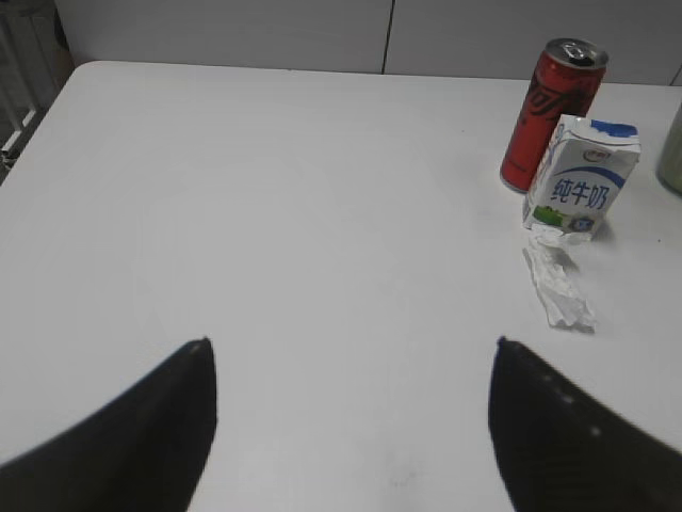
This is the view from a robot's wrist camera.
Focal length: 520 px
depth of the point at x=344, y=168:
55.4 cm
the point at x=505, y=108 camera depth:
65.8 cm
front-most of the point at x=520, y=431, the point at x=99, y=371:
the point at x=520, y=431
